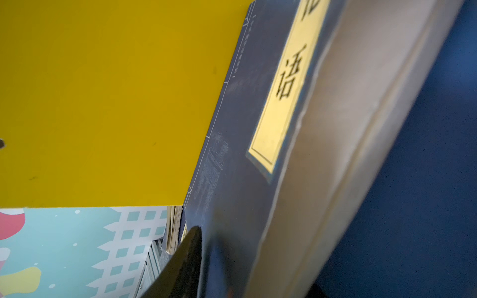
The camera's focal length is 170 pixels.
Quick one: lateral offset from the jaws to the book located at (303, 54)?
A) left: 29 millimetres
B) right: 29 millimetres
B)

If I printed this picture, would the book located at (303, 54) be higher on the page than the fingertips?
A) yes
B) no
A)

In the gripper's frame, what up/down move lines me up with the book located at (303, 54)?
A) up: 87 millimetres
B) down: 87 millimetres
A)

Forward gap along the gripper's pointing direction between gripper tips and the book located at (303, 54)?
11 millimetres

